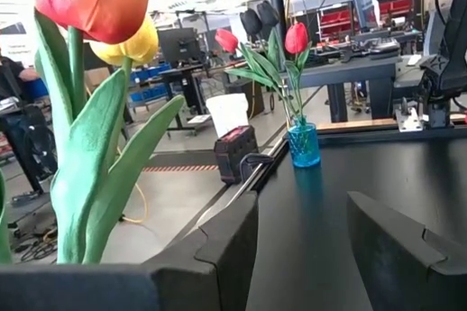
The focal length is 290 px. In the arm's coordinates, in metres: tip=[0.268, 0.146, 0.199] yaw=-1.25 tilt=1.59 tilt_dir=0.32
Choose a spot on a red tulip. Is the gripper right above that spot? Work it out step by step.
Red tulip: pixel (297, 35)
Going straight down, the gripper lands: below the image
Gap right in the image: about 0.034 m
Gap up in the image: about 0.372 m
Image right, in the arm's axes = (cos(yaw), sin(yaw)) = (cos(-1.25), sin(-1.25)) = (0.315, -0.949)
Image up, in the arm's axes = (-sin(yaw), cos(yaw)) = (0.949, 0.315)
Move = gap right * image right + gap up * image up = 0.034 * (0.315, -0.949) + 0.372 * (0.949, 0.315) = (0.364, 0.085) m
New position = tip + move = (0.268, 0.146) + (0.364, 0.085) = (0.632, 0.231) m
Length of the move = sqrt(0.364^2 + 0.085^2) = 0.374 m
Lined up (within 0.02 m)? 0.374 >= 0.02, so no
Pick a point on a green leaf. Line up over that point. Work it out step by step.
Green leaf: pixel (82, 171)
Going straight down, the gripper lands: below the image
Gap right in the image: about -0.087 m
Gap up in the image: about 0.012 m
Image right, in the arm's axes = (cos(yaw), sin(yaw)) = (cos(-1.25), sin(-1.25)) = (0.315, -0.949)
Image up, in the arm's axes = (-sin(yaw), cos(yaw)) = (0.949, 0.315)
Move = gap right * image right + gap up * image up = -0.087 * (0.315, -0.949) + 0.012 * (0.949, 0.315) = (-0.016, 0.086) m
New position = tip + move = (0.268, 0.146) + (-0.016, 0.086) = (0.252, 0.232) m
Length of the move = sqrt((-0.016)^2 + 0.086^2) = 0.087 m
Lined up before the move (within 0.02 m)? 0.087 >= 0.02, so no
